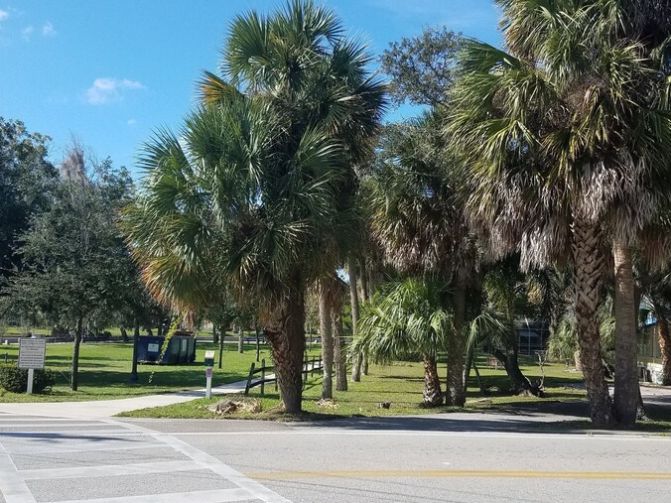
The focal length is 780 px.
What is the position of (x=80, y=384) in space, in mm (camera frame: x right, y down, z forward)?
(-8930, 4664, 26939)

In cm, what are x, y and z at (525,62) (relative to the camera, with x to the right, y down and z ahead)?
(384, -383, 1610)

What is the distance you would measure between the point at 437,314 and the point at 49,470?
11.8 metres

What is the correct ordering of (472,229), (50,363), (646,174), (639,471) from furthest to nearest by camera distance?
1. (50,363)
2. (472,229)
3. (646,174)
4. (639,471)

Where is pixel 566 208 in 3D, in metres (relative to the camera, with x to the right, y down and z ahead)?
(4.51, -0.83, 15.45)

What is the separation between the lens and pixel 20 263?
1148 inches

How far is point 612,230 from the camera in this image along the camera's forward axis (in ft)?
48.8

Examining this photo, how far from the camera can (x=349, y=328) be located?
44607 mm

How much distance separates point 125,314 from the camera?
967 inches

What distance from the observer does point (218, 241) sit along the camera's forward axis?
1543cm

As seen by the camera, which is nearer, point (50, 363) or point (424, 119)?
point (424, 119)

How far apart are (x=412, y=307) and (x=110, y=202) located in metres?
10.8

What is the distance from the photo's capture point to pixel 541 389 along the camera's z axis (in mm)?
25525

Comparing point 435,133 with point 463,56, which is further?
point 435,133

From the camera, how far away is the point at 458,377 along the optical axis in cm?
2088

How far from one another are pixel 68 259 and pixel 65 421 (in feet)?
32.6

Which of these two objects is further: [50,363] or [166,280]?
[50,363]

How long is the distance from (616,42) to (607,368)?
15.6m

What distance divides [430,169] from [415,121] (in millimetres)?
1436

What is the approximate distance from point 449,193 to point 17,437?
11369 mm

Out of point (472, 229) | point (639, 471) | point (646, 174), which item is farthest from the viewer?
point (472, 229)

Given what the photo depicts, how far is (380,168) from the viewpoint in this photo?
62.7ft

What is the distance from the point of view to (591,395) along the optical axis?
1645 cm
